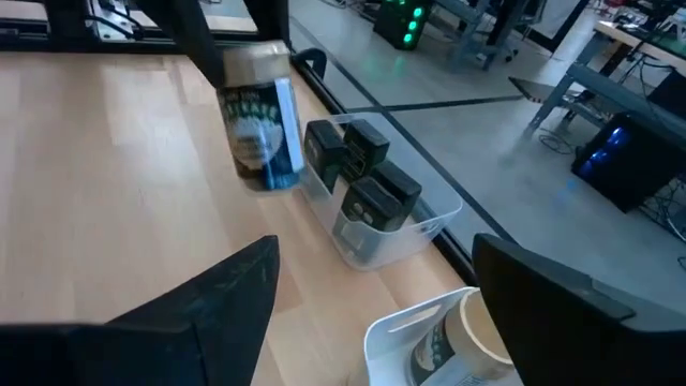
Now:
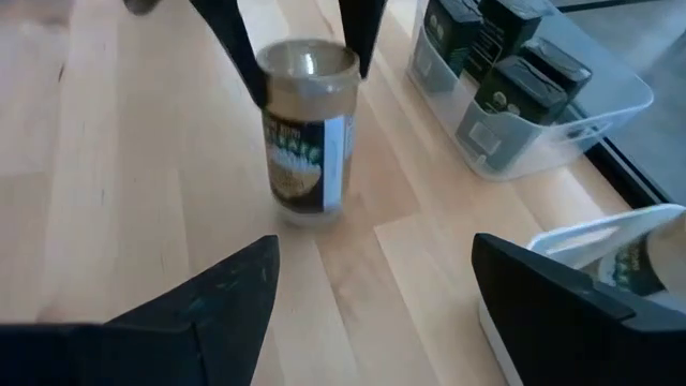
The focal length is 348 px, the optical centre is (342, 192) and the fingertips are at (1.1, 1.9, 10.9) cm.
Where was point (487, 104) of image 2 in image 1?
[350, 211]
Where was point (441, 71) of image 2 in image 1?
[317, 183]
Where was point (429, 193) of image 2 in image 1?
[310, 285]
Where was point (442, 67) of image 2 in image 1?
[317, 180]
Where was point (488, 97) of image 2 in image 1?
[350, 205]
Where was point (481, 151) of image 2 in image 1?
[351, 247]
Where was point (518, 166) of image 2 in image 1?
[380, 258]
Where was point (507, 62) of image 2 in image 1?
[362, 181]
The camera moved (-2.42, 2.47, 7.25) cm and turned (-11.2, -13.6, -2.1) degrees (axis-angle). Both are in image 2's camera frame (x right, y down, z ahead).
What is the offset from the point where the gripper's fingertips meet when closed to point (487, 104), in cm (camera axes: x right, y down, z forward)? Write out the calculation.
Same point in image 1: (350, 211)
Lens distortion: small
With the camera's turn undone = (350, 211) rotated by (11.2, 13.6, 2.1) degrees = (436, 144)
Parallax in x = 436 - 487 = -51 px
Pixels from centre = 436 - 342 = 94 px
Depth = (focal length · move right - pixels from centre · move ahead) / parallax = (348 · (-2.42) - 94 · 7.25) / (-51) = (-842.16 - 681.5) / (-51) = -1523.66 / (-51) = 29.9 cm
Right of the camera = (x - centre x) · depth / focal length = (487 - 342) · 29.9 / 348 = 12.5 cm
Down from the camera = (y - centre y) · depth / focal length = (104 - 192) · 29.9 / 348 = -7.6 cm
From the fingertips = (right, down, depth) - fingertips = (12.5, -7.6, 29.9) - (1.1, 1.9, 10.9) = (11.4, -9.5, 19.0) cm
Is that point where the fingertips would close? no
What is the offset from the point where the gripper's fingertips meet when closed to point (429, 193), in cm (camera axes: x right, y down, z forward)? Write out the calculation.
Same point in image 1: (310, 285)
Lens distortion: small
With the camera's turn undone = (310, 285) rotated by (11.2, 13.6, 2.1) degrees = (391, 215)
Parallax in x = 391 - 429 = -38 px
Pixels from centre = 391 - 342 = 49 px
Depth = (focal length · move right - pixels from centre · move ahead) / parallax = (348 · (-2.42) - 49 · 7.25) / (-38) = (-842.16 - 355.25) / (-38) = -1197.41 / (-38) = 31.5 cm
Right of the camera = (x - centre x) · depth / focal length = (429 - 342) · 31.5 / 348 = 7.9 cm
Down from the camera = (y - centre y) · depth / focal length = (193 - 192) · 31.5 / 348 = 0.1 cm
From the fingertips = (right, down, depth) - fingertips = (7.9, 0.1, 31.5) - (1.1, 1.9, 10.9) = (6.8, -1.8, 20.6) cm
Is that point where the fingertips would close? no
